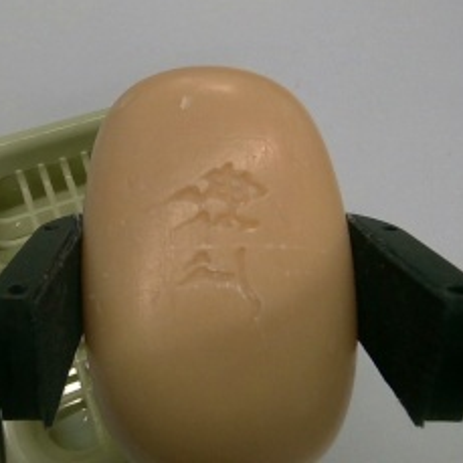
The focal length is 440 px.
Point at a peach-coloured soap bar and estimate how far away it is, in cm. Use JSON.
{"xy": [217, 271], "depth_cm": 7.6}
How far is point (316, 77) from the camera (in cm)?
23.1
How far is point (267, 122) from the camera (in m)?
0.085
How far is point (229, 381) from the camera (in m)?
0.073
